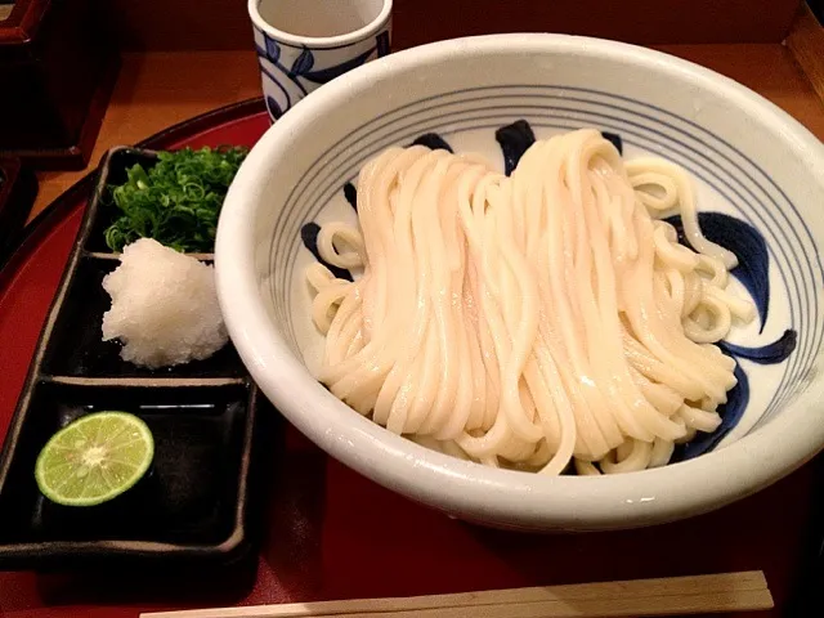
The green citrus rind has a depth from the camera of 0.376 m.
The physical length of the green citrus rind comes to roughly 0.040 m.
